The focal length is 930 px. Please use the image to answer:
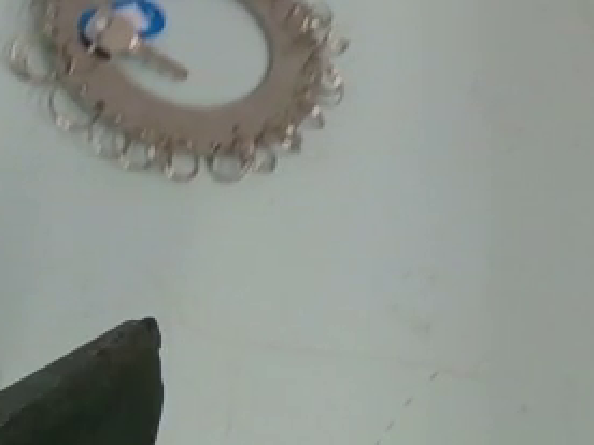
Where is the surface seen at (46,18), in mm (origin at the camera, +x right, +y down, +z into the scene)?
(-118, -99, 470)

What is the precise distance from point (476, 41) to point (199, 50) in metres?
0.170

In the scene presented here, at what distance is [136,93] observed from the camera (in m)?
0.464

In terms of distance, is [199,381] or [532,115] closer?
[199,381]

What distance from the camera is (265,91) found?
0.488m

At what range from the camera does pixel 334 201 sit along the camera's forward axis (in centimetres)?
46.7

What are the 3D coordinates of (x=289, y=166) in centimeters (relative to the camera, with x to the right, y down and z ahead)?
(-0.2, -2.8, 47.0)

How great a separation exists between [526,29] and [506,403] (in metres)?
0.253

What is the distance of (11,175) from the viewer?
1.406ft

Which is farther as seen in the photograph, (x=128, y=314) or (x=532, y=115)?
(x=532, y=115)

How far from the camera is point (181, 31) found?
49.4 cm

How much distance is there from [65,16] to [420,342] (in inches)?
9.25

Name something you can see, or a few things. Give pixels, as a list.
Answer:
- keyring (181, 54)

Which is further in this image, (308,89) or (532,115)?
(532,115)

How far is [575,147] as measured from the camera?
0.532m

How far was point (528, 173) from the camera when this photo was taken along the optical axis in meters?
0.512

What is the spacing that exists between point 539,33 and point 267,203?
230 millimetres

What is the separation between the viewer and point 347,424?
41.0 cm
